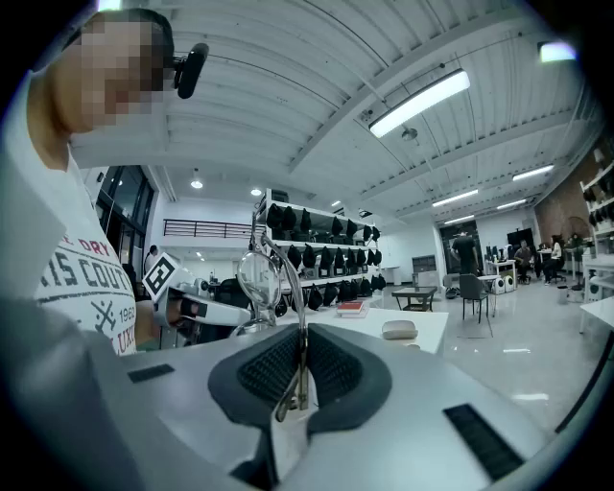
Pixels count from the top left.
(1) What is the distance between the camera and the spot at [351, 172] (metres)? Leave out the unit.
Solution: 2.508
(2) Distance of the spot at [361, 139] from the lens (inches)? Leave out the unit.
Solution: 68.0
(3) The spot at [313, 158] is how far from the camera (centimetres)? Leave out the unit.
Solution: 212.5
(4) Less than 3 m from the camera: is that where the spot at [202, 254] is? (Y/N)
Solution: N
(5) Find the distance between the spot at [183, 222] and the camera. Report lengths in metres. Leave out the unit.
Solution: 4.984
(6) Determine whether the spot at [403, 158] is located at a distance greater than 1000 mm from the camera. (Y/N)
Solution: Y
